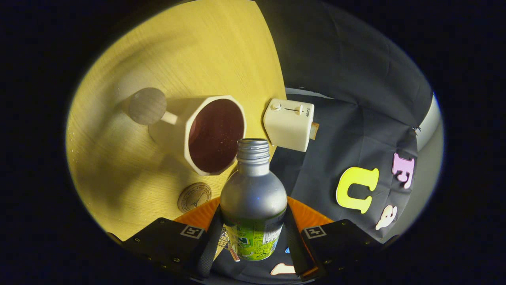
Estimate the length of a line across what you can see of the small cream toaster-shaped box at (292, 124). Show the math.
Physical size ≈ 15.2 cm
Edge pixels: (262, 118), (311, 128)
Size in the image = sqrt((311 - 262)^2 + (128 - 118)^2) = 50 px
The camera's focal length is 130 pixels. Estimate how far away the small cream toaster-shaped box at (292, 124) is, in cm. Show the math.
Depth = focal length * physical size / size in the image = 130 * 15.2 / 50 = 39.5 cm
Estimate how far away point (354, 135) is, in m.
0.71
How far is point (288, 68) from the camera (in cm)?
71.0
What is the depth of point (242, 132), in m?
0.14
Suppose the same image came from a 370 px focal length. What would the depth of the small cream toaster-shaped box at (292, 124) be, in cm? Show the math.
Depth = focal length * physical size / size in the image = 370 * 15.2 / 50 = 112.5 cm
